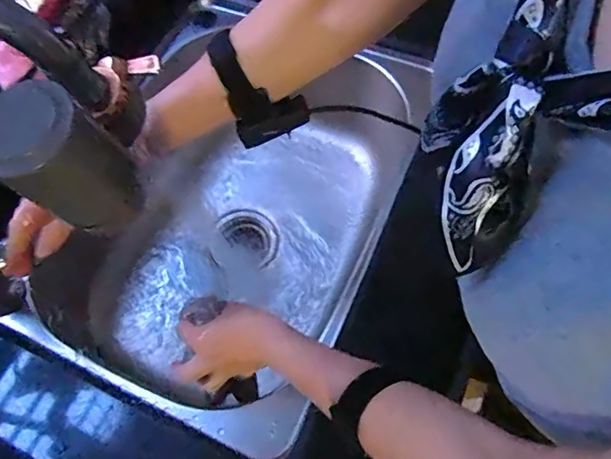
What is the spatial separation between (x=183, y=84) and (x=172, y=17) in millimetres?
393

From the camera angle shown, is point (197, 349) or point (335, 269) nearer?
point (197, 349)

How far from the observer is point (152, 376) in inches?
27.47

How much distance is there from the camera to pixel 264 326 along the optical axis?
1.449 feet

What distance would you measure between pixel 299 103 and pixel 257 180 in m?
0.385

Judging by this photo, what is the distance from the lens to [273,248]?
2.631 feet

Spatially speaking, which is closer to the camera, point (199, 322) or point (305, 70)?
point (305, 70)

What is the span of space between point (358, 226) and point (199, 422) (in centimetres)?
39.0

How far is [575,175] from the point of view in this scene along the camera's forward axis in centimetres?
17.8

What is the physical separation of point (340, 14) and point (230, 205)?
0.484m

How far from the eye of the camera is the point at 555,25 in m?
0.176

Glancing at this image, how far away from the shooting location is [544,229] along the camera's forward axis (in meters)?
0.194

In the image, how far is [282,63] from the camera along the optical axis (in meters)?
0.408

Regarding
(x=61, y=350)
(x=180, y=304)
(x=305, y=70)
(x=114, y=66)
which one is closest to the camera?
(x=114, y=66)

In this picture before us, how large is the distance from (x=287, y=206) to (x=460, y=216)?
0.633 metres

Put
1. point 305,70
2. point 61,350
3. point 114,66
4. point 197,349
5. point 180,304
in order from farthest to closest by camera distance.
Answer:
point 180,304, point 61,350, point 197,349, point 305,70, point 114,66

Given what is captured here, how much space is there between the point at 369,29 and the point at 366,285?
0.285 meters

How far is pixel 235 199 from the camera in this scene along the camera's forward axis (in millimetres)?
834

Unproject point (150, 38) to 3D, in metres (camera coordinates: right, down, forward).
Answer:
(-0.233, -0.288, 0.747)

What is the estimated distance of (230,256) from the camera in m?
0.797

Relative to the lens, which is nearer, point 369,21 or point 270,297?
point 369,21

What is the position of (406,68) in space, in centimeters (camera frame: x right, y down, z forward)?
(13.8, -22.0, 70.1)

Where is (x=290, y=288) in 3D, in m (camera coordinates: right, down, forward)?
(-0.023, 0.087, 0.765)
